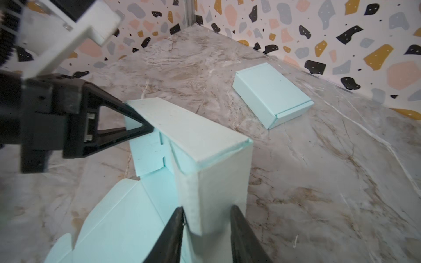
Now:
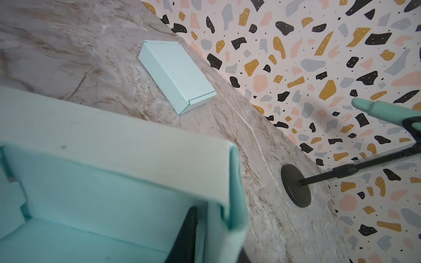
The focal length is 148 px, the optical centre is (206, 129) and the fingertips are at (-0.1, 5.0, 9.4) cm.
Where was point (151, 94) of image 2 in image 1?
[241, 113]
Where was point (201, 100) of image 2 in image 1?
[291, 112]
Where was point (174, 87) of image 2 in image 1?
[261, 104]
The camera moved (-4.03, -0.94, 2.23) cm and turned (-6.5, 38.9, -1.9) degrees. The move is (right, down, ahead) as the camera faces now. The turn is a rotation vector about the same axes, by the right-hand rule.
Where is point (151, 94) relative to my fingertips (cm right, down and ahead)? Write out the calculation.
Match in image 1: (241, 113)
Lens distortion: small
Corrected for the turn = (241, 113) rotated by (6.5, -38.9, 1.9) degrees = (136, 93)
Disparity in x = 136 - 151 = -15 px
Pixels from centre = 136 - 206 = -70 px
Depth = (focal length · move right - pixels from centre · move ahead) / disparity = (148 · (-4.03) - (-70) · 2.23) / (-15) = (-596.44 - (-156.1)) / (-15) = -440.34 / (-15) = 29.4 cm
Right of the camera ≈ -11.0 cm
Down from the camera ≈ -6.6 cm
Offset = (right, down, depth) - fingertips = (-11.0, -6.6, 29.4) - (-0.1, 5.0, 9.4) = (-10.9, -11.6, 20.0) cm
Between the fingers? no
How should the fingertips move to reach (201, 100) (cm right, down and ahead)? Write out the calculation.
Match in image 1: (291, 112)
Lens distortion: small
Corrected for the turn = (291, 112) rotated by (6.5, -38.9, 1.9) degrees = (184, 98)
Disparity in x = 184 - 201 = -17 px
Pixels from centre = 184 - 206 = -22 px
Depth = (focal length · move right - pixels from centre · move ahead) / disparity = (148 · (-4.03) - (-22) · 2.23) / (-17) = (-596.44 - (-49.06)) / (-17) = -547.38 / (-17) = 32.2 cm
Right of the camera ≈ -1.2 cm
Down from the camera ≈ -6.0 cm
Offset = (right, down, depth) - fingertips = (-1.2, -6.0, 32.2) - (-0.1, 5.0, 9.4) = (-1.1, -11.0, 22.8) cm
Between the fingers? no
